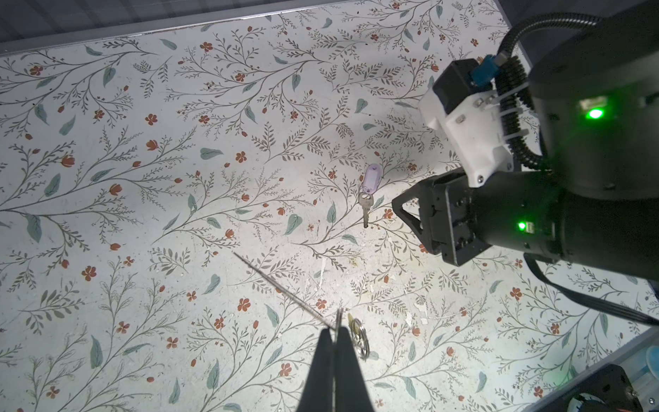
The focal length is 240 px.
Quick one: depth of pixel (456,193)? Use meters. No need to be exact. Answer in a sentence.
The camera is separated from pixel (456,193) by 0.19 m.
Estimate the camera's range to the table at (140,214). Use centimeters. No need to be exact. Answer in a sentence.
Along the camera's viewing axis, the table at (140,214) is 33 cm out.
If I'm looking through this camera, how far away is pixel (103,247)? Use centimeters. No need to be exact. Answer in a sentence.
Pixel (103,247) sits 32 cm from the camera.
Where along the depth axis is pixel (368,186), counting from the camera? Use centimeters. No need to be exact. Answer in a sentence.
The camera is separated from pixel (368,186) by 38 cm.
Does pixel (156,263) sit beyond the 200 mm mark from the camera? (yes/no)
Yes.
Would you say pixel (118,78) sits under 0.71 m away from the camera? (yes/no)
Yes.
